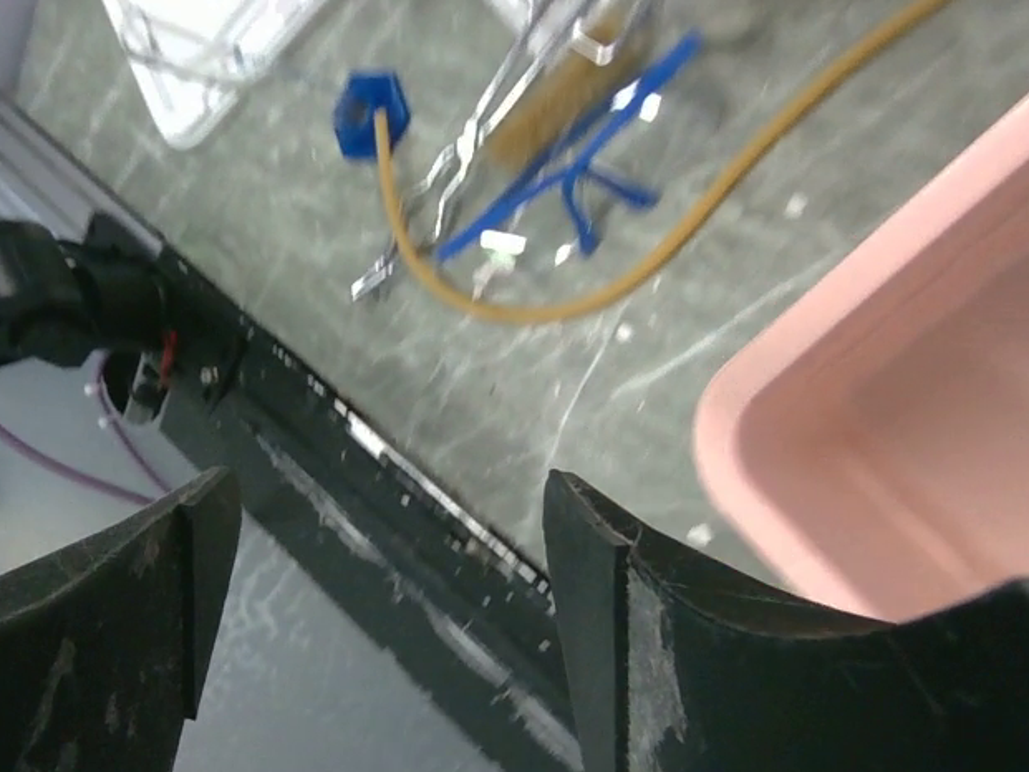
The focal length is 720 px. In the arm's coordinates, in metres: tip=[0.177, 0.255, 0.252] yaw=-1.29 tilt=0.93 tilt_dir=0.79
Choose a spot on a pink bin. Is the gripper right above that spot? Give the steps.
Pink bin: at (900, 426)
Where the gripper would land: (685, 394)
Gap right in the image: about 0.090 m
Gap up in the image: about -0.009 m
Image right, in the arm's axes = (cos(yaw), sin(yaw)) = (cos(-1.29), sin(-1.29)) = (0.277, -0.961)
Image up, in the arm's axes = (-sin(yaw), cos(yaw)) = (0.961, 0.277)
Move = gap right * image right + gap up * image up = 0.090 * (0.277, -0.961) + (-0.009) * (0.961, 0.277) = (0.016, -0.089) m
Goal = tip + move = (0.177, 0.255) + (0.016, -0.089) = (0.193, 0.166) m
Length of the move = sqrt(0.016^2 + (-0.089)^2) = 0.090 m
Lined up (within 0.02 m)? 0.090 >= 0.02, so no
